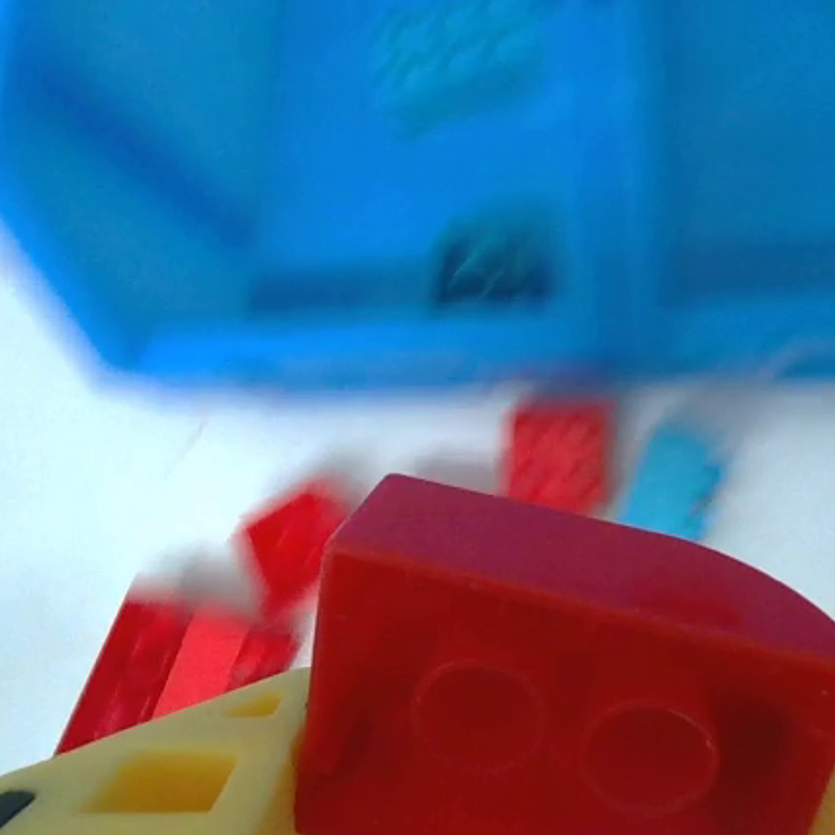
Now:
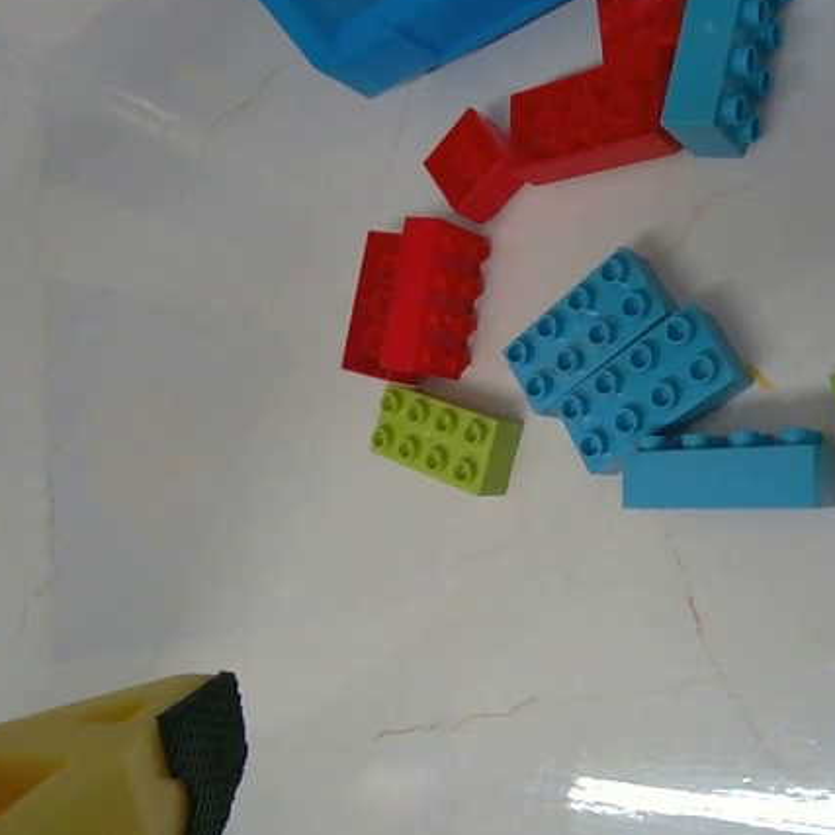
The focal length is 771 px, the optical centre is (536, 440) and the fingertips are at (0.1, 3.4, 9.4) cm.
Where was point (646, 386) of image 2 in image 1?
out of view
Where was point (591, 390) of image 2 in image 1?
out of view
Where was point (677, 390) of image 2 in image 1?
out of view
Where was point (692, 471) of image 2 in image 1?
out of view
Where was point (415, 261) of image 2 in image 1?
[199, 673]
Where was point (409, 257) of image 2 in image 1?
[192, 664]
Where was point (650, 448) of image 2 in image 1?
out of view
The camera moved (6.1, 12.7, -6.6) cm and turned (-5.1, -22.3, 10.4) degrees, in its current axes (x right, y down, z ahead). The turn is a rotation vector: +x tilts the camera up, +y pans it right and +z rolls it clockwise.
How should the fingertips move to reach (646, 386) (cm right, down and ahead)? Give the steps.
Same point in image 1: out of view, so can't triangulate
Depth ≈ 26.8 cm
Right of the camera = (x - centre x) * depth / focal length = (646 - 536) * 26.8 / 771 = 3.8 cm
Down from the camera = (y - centre y) * depth / focal length = (386 - 440) * 26.8 / 771 = -1.9 cm
Offset = (right, down, depth) - fingertips = (3.8, -1.9, 26.8) - (0.1, 3.4, 9.4) = (3.7, -5.3, 17.4) cm
Between the fingers? no
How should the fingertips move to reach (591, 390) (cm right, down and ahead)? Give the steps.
Same point in image 1: out of view, so can't triangulate
Depth ≈ 27.8 cm
Right of the camera = (x - centre x) * depth / focal length = (591 - 536) * 27.8 / 771 = 2.0 cm
Down from the camera = (y - centre y) * depth / focal length = (390 - 440) * 27.8 / 771 = -1.8 cm
Offset = (right, down, depth) - fingertips = (2.0, -1.8, 27.8) - (0.1, 3.4, 9.4) = (1.9, -5.2, 18.4) cm
Between the fingers? no
